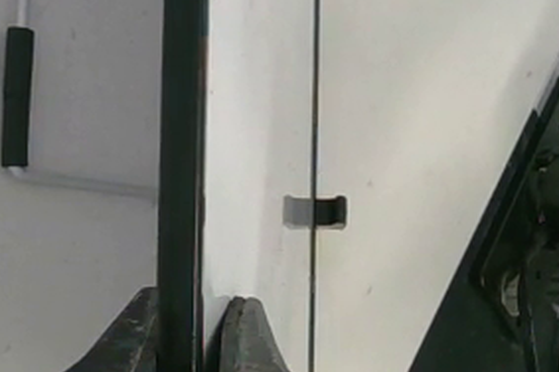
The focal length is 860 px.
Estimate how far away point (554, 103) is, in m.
0.599
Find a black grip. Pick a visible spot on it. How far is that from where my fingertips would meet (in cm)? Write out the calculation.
Where the fingertips would meet: pixel (194, 314), depth ≈ 14.9 cm
Black grip: pixel (22, 38), depth ≈ 32.6 cm
Forward = object depth - fingertip depth = 32.6 - 14.9 = 17.7 cm
Right of the fingertips ≈ -7.2 cm
Down from the fingertips ≈ -8.5 cm
Distance = sqrt(forward^2 + right^2 + down^2) = sqrt(17.7^2 + (-7.2)^2 + (-8.5)^2) = 20.9 cm
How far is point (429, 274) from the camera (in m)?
0.500
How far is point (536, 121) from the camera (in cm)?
59.0
